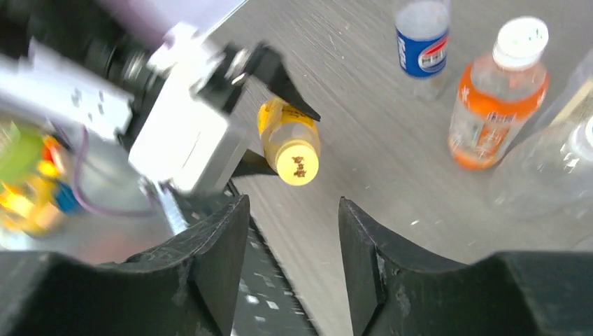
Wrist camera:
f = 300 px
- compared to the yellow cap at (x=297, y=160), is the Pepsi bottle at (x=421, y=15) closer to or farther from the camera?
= farther
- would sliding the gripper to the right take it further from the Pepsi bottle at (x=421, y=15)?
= No
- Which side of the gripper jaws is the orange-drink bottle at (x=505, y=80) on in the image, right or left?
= right
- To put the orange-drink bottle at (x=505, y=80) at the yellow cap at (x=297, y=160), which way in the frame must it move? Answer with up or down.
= down
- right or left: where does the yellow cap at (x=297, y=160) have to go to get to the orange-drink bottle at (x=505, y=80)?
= right
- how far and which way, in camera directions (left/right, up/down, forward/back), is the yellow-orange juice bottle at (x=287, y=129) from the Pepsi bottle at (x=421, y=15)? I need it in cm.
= left 14, then down 13, then back 7
